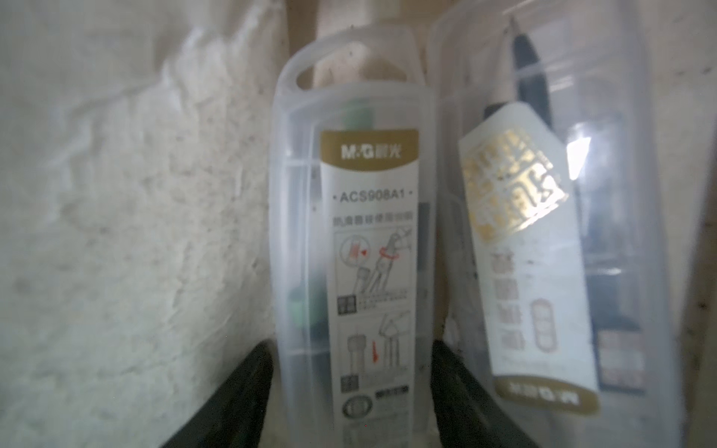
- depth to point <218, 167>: 69 mm
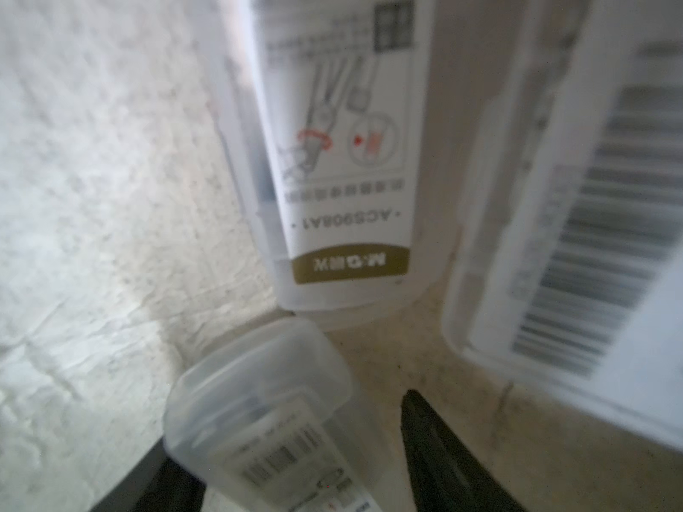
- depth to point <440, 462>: 74 mm
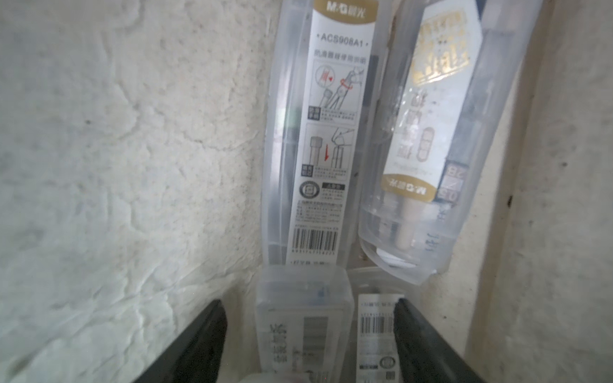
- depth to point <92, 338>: 85 mm
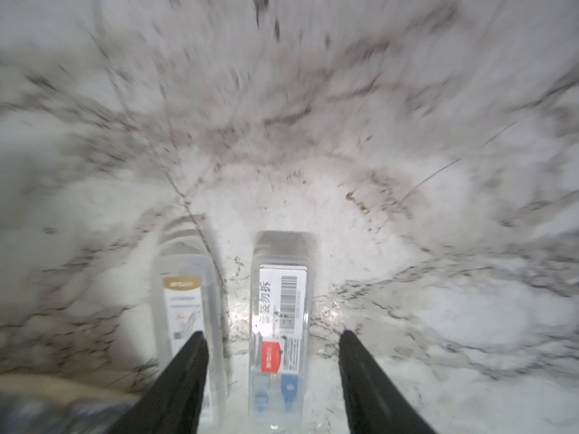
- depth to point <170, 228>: 162 mm
